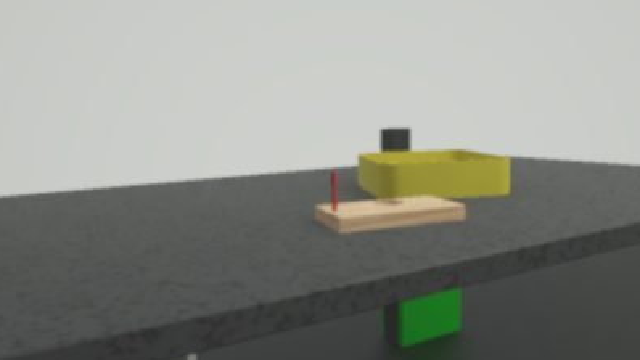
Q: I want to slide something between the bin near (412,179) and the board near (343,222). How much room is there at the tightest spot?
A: 8cm.
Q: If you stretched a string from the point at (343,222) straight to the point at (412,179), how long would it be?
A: 26cm.
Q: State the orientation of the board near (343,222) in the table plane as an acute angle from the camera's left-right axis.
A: 18 degrees.
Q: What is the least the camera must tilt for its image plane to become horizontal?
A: 83 degrees.
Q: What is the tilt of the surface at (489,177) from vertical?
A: 0 degrees.
